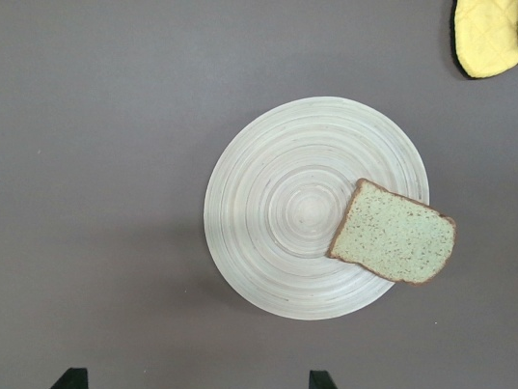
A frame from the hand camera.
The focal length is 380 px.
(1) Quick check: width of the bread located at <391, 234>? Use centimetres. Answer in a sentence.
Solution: The width of the bread located at <391, 234> is 13.9 centimetres.
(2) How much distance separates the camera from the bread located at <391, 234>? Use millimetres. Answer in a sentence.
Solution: The bread located at <391, 234> sits 488 millimetres from the camera.
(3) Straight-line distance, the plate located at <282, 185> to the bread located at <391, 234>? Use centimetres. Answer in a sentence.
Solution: The Euclidean distance from the plate located at <282, 185> to the bread located at <391, 234> measures 15.6 centimetres.
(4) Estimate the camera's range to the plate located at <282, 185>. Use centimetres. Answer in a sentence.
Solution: The distance from the camera to the plate located at <282, 185> is 51.2 centimetres.
